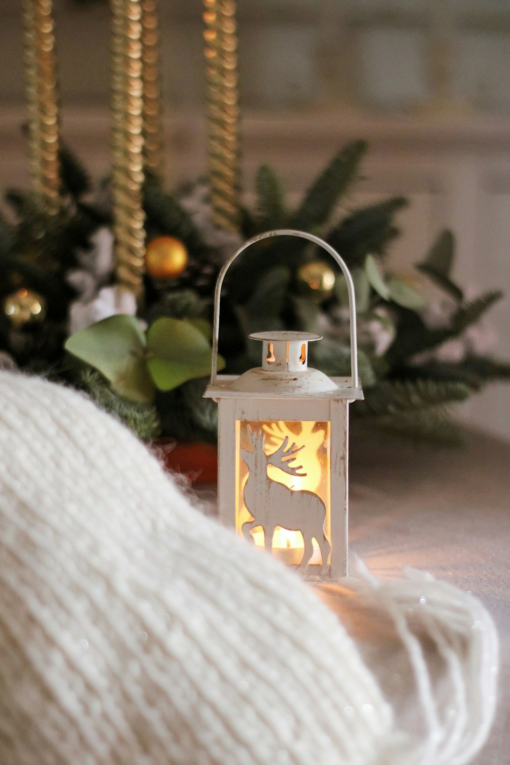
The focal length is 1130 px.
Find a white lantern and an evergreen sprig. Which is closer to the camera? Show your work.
White lantern: at (286, 443), depth ≈ 60.5 cm
Evergreen sprig: at (410, 396), depth ≈ 75.8 cm
Compare the depths: 60.5 < 75.8
Answer: white lantern
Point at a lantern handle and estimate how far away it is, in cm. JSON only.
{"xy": [331, 253], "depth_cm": 63.0}
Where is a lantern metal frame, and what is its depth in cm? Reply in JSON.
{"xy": [286, 409], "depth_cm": 60.0}
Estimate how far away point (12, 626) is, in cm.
46.9
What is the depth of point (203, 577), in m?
0.503
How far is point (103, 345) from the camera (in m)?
0.677
